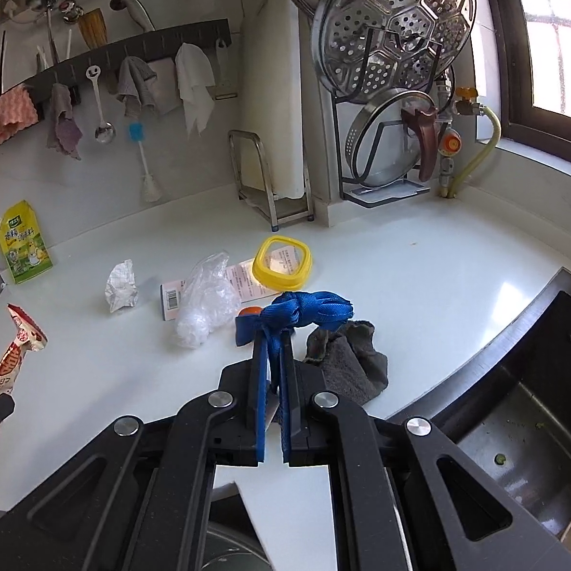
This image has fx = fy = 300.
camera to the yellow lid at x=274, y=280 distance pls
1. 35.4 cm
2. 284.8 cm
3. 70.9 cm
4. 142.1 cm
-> 1. 35.4 cm
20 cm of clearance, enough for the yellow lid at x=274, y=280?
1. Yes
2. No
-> 1. Yes
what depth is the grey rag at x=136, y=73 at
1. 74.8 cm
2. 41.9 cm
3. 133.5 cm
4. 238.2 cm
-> 2. 41.9 cm
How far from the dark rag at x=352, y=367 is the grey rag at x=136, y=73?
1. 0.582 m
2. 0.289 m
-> 1. 0.582 m
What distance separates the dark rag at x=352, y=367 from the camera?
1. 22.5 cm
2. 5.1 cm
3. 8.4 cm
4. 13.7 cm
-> 1. 22.5 cm
